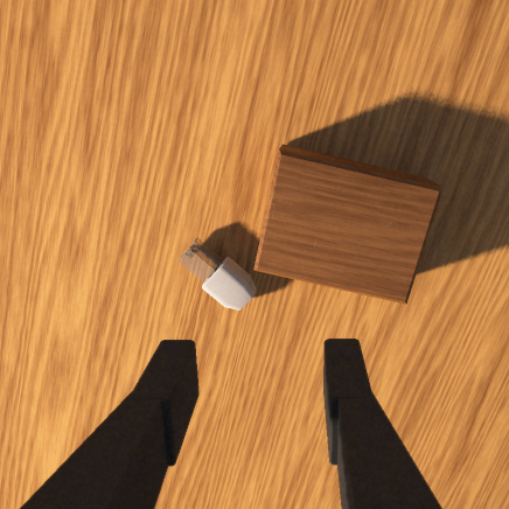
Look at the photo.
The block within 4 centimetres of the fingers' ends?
no
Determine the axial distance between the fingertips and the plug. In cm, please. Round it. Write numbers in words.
nine centimetres
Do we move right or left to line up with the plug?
left
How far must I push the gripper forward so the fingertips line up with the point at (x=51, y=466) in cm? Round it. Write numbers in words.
eleven centimetres
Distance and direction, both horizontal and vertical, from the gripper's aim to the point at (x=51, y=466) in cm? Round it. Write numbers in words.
twelve centimetres left, then twelve centimetres down
